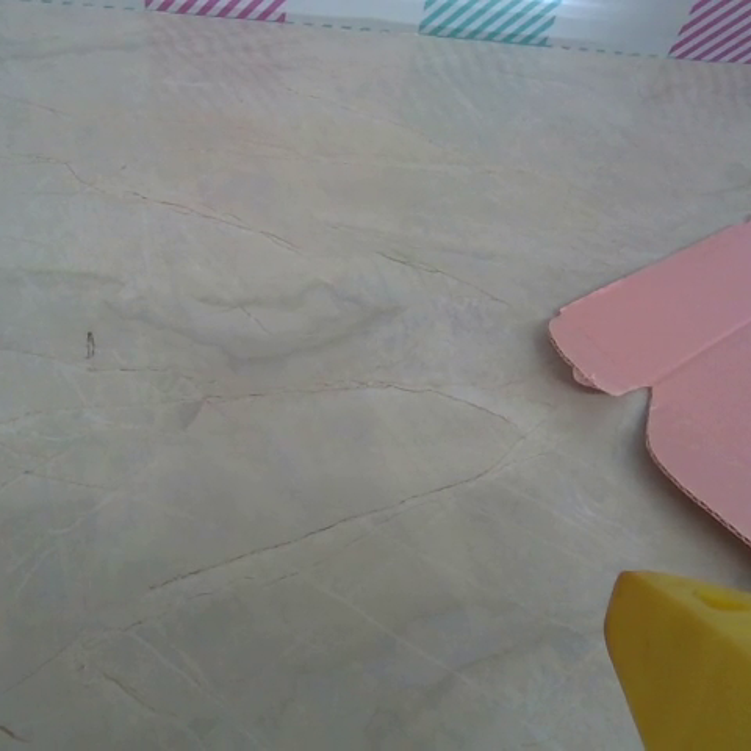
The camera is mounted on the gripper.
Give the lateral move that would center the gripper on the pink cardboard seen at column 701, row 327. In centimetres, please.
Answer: About 15.4 centimetres to the right, I think.
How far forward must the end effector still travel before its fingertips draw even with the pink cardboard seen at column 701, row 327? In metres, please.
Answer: Close to 0.146 metres.
